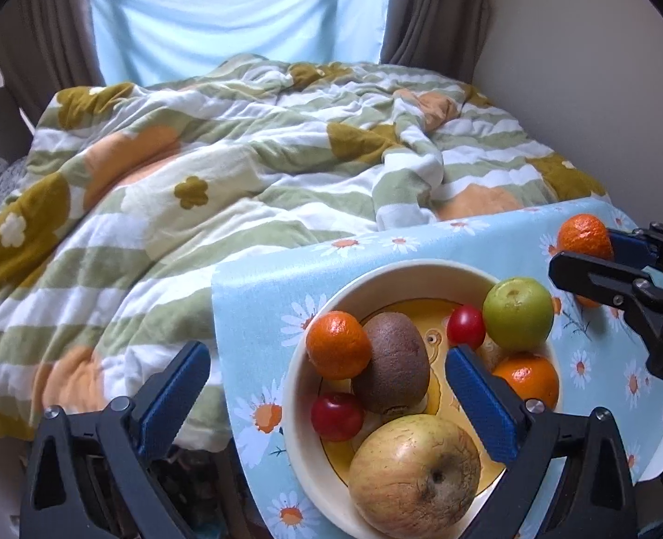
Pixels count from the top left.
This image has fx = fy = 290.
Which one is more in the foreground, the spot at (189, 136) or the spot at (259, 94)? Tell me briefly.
The spot at (189, 136) is closer.
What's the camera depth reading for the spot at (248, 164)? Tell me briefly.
It's roughly 51.0 centimetres from the lens.
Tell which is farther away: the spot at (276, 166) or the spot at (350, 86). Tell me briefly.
The spot at (350, 86) is farther.
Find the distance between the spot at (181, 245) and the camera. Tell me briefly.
45.4 centimetres.
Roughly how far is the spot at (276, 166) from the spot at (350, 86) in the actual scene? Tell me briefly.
It comes to 47.3 centimetres.
